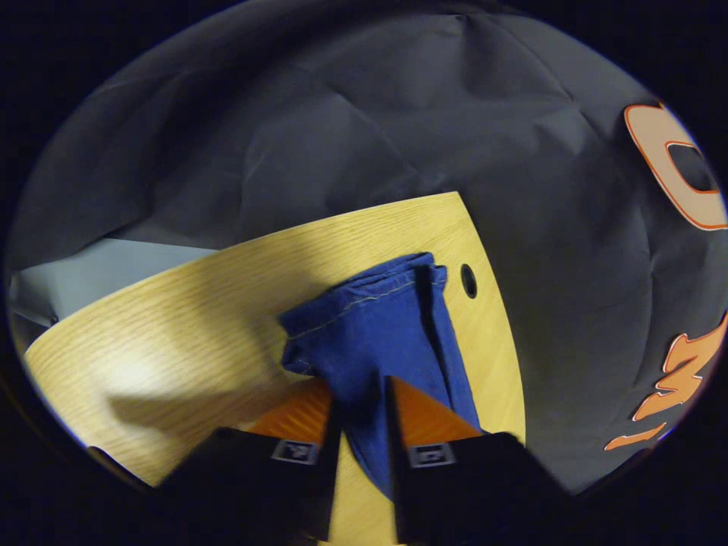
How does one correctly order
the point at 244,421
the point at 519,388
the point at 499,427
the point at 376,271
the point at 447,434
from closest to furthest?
the point at 447,434
the point at 244,421
the point at 376,271
the point at 499,427
the point at 519,388

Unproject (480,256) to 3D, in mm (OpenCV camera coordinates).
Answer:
(234, -39, 449)

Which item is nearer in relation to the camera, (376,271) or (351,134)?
(376,271)

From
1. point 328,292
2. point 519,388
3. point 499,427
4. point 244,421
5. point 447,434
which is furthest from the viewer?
point 519,388

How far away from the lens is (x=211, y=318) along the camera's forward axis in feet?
0.339

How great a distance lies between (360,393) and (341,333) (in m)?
0.046

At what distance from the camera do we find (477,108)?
32.0 centimetres

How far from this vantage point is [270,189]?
0.539 metres

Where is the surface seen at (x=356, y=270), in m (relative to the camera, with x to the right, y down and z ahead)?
(-0.006, -0.002, 0.188)

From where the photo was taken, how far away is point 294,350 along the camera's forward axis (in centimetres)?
12.4

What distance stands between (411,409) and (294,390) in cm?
6.6

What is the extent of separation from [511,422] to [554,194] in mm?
609

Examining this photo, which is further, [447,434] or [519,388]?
[519,388]

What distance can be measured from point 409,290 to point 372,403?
109 millimetres

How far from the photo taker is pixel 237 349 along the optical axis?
10.8cm

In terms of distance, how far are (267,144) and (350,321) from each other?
1.663ft

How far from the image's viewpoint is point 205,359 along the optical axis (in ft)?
0.310

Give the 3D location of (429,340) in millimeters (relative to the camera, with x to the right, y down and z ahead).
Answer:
(61, 71, 212)

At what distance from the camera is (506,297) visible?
1.635ft

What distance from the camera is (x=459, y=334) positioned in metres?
0.293

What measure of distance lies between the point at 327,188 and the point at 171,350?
20.09 inches

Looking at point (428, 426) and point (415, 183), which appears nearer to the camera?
point (428, 426)

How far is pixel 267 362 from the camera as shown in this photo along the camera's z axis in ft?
0.385
